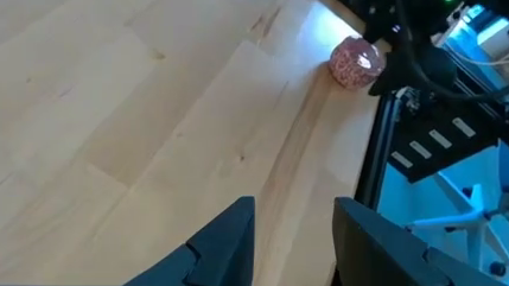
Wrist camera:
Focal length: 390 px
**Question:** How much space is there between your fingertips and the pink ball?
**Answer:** Around 38.9 centimetres

